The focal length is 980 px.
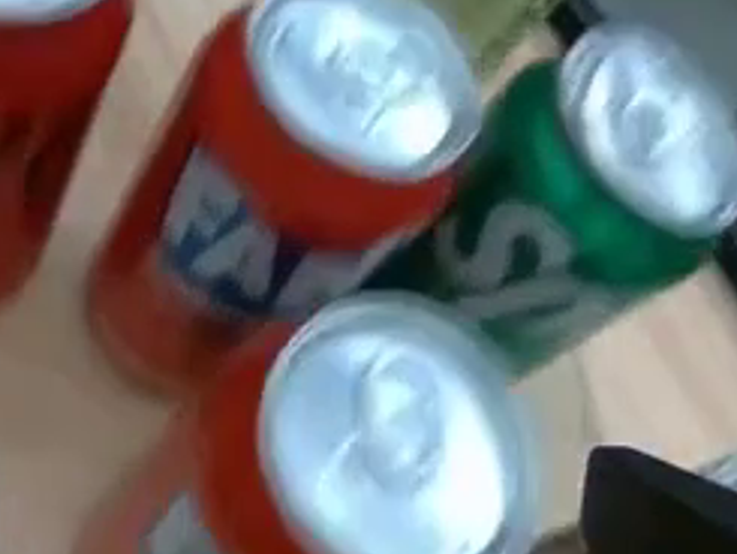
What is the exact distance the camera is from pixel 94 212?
30.4 centimetres

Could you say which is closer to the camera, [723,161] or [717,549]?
[717,549]

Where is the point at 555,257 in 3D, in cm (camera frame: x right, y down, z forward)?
(4.3, -0.4, 24.1)

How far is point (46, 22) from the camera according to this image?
0.580ft

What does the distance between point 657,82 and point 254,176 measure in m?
0.106

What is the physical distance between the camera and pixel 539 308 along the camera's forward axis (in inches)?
10.05

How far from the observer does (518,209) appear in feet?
0.791

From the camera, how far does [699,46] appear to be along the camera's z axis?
2.164m

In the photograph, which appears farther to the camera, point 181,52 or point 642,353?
point 642,353

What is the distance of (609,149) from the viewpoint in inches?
9.11

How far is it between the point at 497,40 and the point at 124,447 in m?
0.263

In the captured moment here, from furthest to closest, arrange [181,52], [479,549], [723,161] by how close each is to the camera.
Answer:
1. [181,52]
2. [723,161]
3. [479,549]

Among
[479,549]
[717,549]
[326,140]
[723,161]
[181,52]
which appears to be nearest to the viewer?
[717,549]

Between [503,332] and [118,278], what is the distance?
0.103 metres

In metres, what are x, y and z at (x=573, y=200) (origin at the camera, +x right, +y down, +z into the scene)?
(0.045, -0.017, 0.234)

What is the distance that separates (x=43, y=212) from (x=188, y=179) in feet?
0.156

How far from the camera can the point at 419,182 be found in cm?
20.5

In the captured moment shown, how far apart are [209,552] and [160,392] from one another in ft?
0.392

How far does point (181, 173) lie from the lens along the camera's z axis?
8.42 inches

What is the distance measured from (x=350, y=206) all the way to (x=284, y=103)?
25mm

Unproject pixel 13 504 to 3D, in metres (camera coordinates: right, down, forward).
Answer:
(-0.095, 0.061, 0.248)

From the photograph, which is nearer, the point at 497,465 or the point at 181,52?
the point at 497,465

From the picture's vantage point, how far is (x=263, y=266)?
216 millimetres
